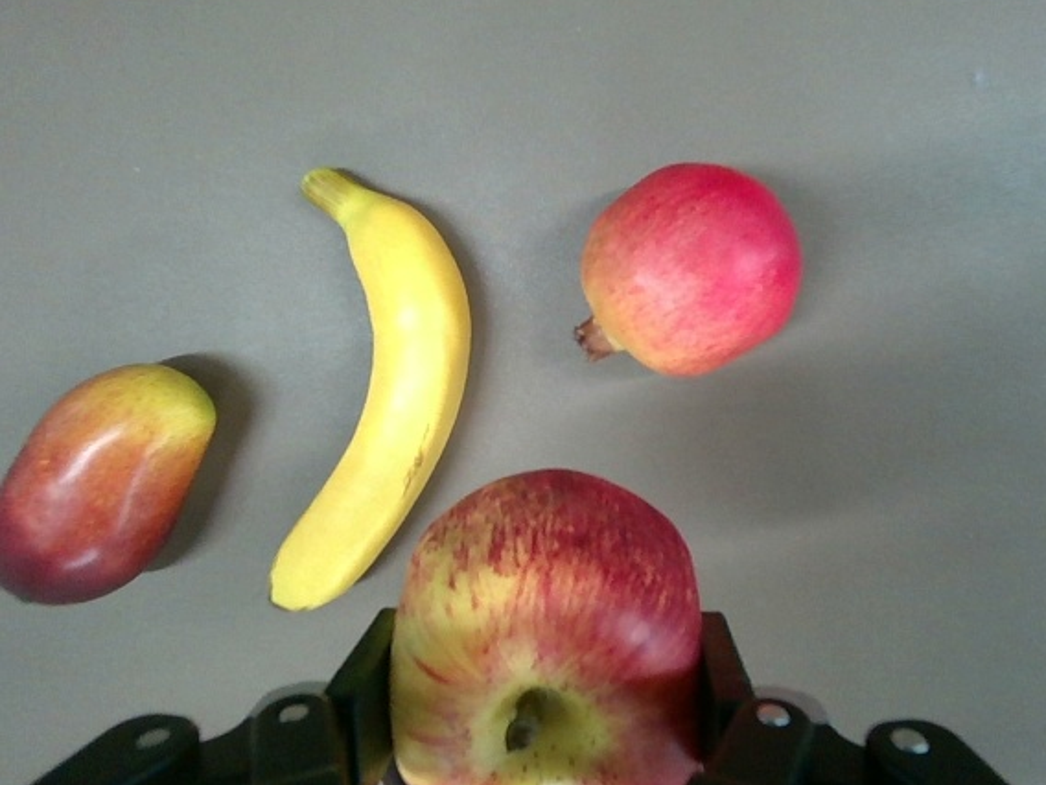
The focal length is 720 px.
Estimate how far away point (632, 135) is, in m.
0.292
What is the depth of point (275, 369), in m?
0.321
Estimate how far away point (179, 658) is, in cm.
35.1
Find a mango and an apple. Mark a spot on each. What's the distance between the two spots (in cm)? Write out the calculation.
Mango: pixel (96, 483), depth ≈ 27.9 cm
Apple: pixel (546, 656), depth ≈ 12.8 cm
Difference in the image plane ≈ 18.9 cm
Depth difference = 27.9 − 12.8 = 15.1 cm
Straight-line distance = √(difference in the image plane² + depth difference²) = √(18.9² + 15.1²) = 24.2 cm
